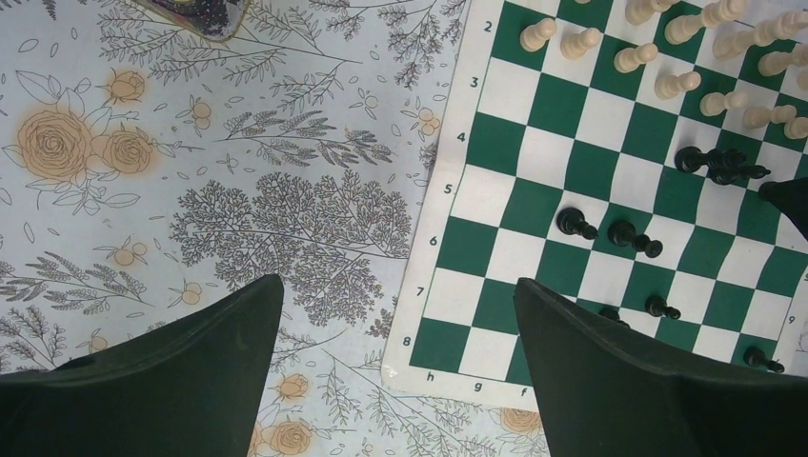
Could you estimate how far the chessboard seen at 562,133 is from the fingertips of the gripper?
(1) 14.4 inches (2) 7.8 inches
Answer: (2) 7.8 inches
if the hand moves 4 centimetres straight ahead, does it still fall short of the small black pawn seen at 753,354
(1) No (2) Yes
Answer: (2) Yes
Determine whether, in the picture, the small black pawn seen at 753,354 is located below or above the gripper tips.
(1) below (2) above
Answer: (1) below
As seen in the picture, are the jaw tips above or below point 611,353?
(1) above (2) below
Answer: (1) above
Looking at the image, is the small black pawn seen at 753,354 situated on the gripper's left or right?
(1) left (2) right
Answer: (2) right
